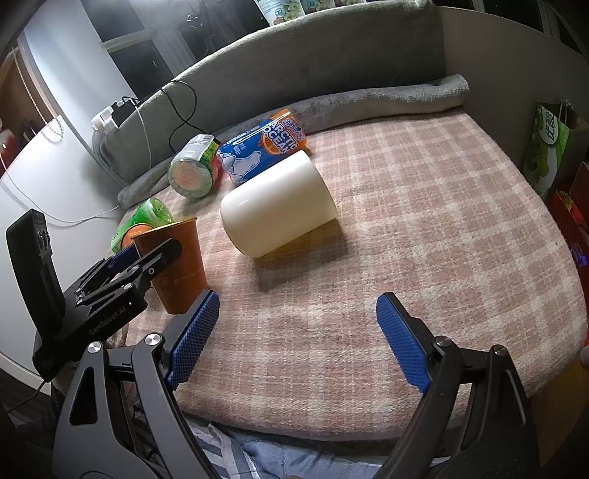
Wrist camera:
The surface at 309,254 appears at a camera distance of 215 millimetres.
Seen from the camera, of the surface at 371,266 and the surface at 404,73 the further one is the surface at 404,73.
Between the surface at 334,154 and the surface at 422,262, the lens is nearest to the surface at 422,262.
When the surface at 485,238 and the surface at 190,180 are compared by distance to the camera, the closer is the surface at 485,238.
The surface at 190,180 and the surface at 422,262 are 340 millimetres apart.
